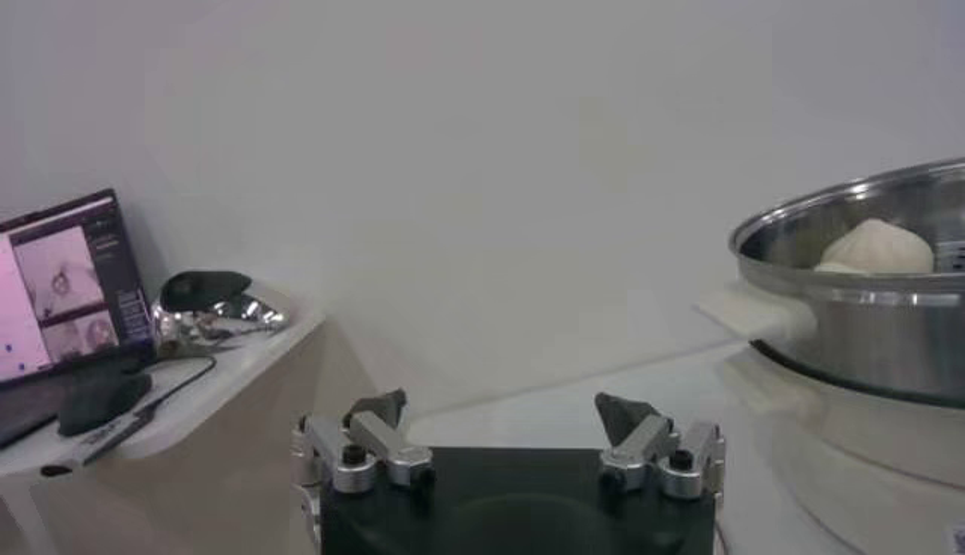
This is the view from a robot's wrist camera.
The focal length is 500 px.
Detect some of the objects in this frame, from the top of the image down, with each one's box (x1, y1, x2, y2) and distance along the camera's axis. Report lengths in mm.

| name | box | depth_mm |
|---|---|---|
| silver steamer pot | [700, 158, 965, 409] | 261 |
| laptop | [0, 190, 155, 448] | 744 |
| white steamed bun | [816, 219, 935, 273] | 394 |
| silver black device | [151, 270, 293, 354] | 674 |
| black computer mouse | [57, 374, 152, 437] | 490 |

